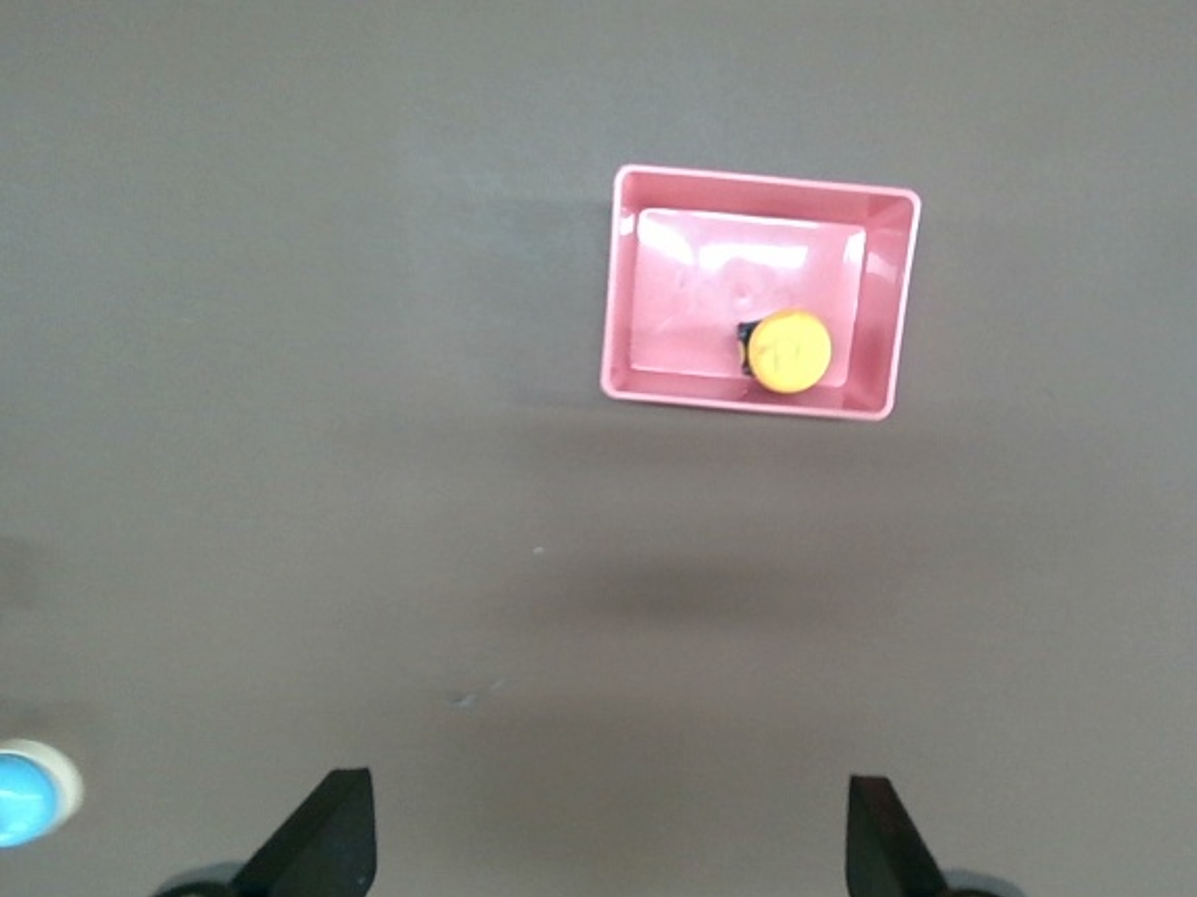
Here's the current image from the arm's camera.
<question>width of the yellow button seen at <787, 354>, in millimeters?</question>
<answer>40 millimeters</answer>
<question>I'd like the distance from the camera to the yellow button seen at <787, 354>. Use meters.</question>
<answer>0.381 meters</answer>
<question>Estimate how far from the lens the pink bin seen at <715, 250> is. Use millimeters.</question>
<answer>447 millimeters</answer>
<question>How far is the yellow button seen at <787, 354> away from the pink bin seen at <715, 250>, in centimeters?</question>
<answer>10.1 centimeters</answer>
